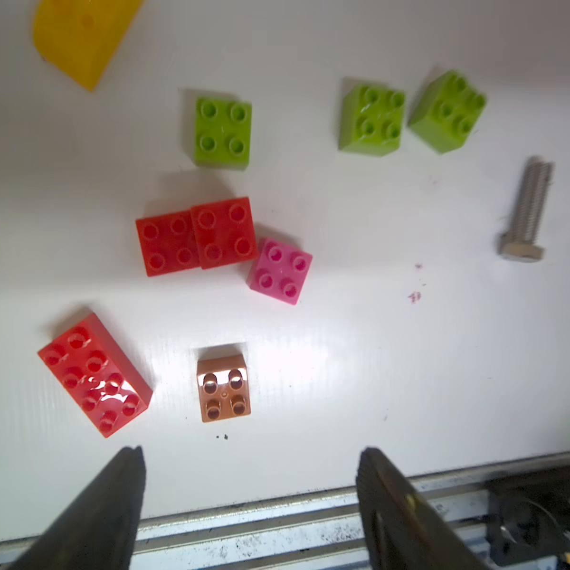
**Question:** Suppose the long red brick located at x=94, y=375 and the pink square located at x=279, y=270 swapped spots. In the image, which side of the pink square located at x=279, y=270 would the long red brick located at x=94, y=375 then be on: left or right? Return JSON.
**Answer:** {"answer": "right"}

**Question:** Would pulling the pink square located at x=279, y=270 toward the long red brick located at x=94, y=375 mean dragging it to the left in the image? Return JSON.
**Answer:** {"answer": "yes"}

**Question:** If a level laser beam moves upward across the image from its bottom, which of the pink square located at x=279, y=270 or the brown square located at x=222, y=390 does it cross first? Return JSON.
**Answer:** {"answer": "the brown square"}

